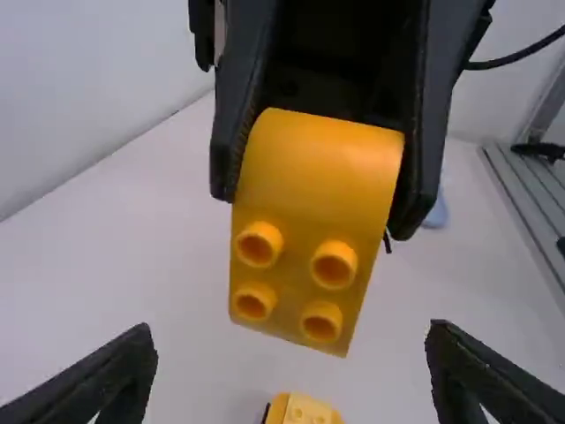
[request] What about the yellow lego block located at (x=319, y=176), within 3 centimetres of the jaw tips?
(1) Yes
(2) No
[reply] 2
